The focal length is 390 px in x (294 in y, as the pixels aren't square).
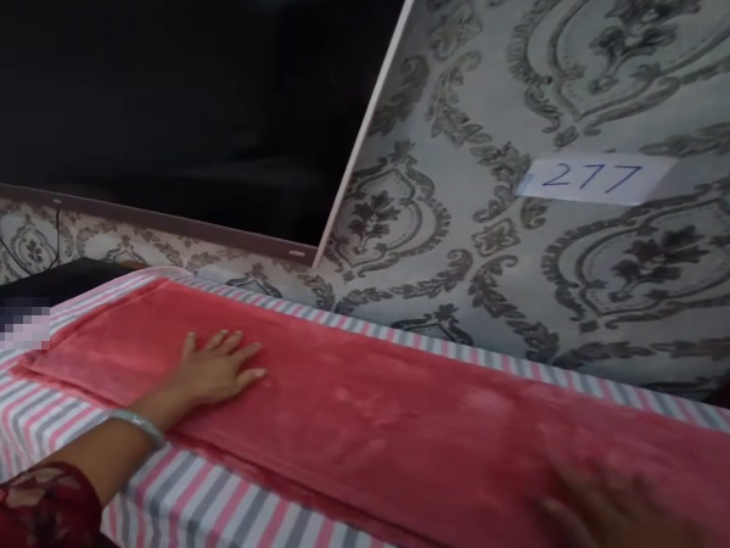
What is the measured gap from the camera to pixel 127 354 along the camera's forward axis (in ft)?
1.550

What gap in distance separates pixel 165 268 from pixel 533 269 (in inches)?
26.32

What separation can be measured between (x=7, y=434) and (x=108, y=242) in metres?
0.656

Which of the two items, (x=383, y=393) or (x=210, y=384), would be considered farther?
(x=383, y=393)

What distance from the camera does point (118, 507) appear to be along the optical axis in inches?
13.58

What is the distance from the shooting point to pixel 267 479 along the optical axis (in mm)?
381

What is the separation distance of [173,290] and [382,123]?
1.546 ft

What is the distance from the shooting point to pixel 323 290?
0.826 meters

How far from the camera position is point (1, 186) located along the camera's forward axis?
77.6 centimetres

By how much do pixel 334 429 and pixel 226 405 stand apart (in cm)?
12.7

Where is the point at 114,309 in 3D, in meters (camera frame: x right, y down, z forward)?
(-0.391, 0.072, 0.552)

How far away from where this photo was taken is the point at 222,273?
32.62 inches

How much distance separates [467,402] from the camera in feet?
1.951

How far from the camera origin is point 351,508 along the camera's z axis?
1.272 feet

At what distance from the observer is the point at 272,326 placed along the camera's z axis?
641mm

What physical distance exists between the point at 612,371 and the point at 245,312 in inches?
23.48

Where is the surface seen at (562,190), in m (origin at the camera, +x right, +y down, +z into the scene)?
(0.236, -0.142, 0.710)

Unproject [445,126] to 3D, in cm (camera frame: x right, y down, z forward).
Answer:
(9.3, -26.4, 66.5)

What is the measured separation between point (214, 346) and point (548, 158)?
1.785 ft
